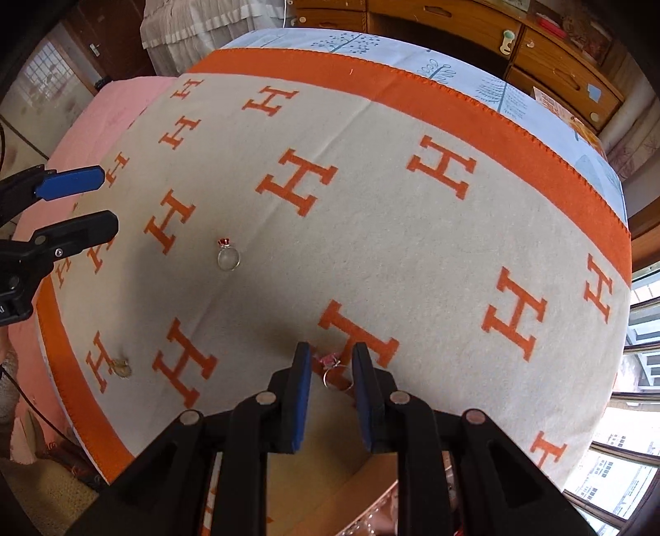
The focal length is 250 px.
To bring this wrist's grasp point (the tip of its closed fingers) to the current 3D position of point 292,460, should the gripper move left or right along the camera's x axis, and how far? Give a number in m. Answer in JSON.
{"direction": "left", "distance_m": 0.024}

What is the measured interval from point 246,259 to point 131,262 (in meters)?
0.118

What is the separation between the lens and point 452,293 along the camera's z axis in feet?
0.447

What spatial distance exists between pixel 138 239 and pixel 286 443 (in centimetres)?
20.8

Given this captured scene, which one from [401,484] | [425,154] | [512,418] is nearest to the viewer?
[401,484]

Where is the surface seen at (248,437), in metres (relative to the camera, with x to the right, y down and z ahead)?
(-0.023, 0.043, 0.059)

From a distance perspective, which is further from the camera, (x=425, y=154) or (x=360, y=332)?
(x=425, y=154)

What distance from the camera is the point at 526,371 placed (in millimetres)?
119

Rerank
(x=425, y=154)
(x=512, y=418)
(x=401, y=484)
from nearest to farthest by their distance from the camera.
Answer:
1. (x=401, y=484)
2. (x=512, y=418)
3. (x=425, y=154)

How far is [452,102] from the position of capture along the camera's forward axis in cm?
17.3

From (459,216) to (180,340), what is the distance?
20.4 cm

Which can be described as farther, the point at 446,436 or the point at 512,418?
the point at 512,418

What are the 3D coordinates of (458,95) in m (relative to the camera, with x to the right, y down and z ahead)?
(0.127, -0.188, 0.175)

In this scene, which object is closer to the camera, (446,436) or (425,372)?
(446,436)

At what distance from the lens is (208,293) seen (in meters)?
0.152

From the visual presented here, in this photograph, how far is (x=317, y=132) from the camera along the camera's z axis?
17.4 centimetres

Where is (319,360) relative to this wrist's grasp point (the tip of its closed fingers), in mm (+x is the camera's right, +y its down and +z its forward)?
(-7, 6, 7)

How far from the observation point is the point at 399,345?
0.133 meters

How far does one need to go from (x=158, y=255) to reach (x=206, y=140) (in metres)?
0.116

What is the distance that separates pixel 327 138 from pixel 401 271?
0.117 meters

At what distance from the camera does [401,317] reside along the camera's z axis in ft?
0.448

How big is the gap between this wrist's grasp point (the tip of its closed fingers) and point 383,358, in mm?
28

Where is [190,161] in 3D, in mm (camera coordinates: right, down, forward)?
(-128, -112, 185)

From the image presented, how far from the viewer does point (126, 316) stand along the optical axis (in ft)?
0.515

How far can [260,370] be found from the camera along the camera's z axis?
13.8 cm

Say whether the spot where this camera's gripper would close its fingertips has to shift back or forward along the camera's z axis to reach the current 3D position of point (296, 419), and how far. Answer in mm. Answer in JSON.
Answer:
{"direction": "back", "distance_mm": 56}

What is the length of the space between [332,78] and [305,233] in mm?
183
